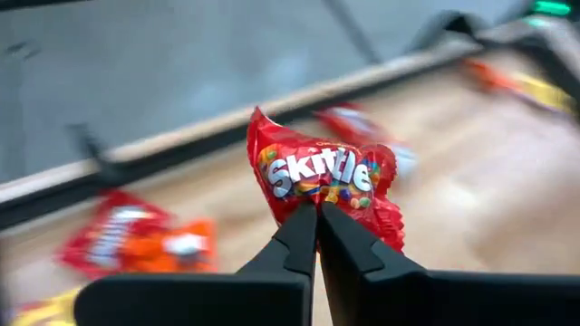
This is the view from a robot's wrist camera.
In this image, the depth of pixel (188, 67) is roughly 1391 mm.
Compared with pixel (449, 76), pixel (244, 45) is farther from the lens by 1028 mm.
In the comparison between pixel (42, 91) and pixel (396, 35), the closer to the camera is pixel (42, 91).
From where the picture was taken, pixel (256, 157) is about 115 mm away.
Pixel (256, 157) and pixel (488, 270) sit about 397 mm from each other.
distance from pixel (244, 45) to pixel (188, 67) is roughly 319 mm
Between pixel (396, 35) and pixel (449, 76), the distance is 1552 mm.
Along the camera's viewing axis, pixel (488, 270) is 375 mm out.
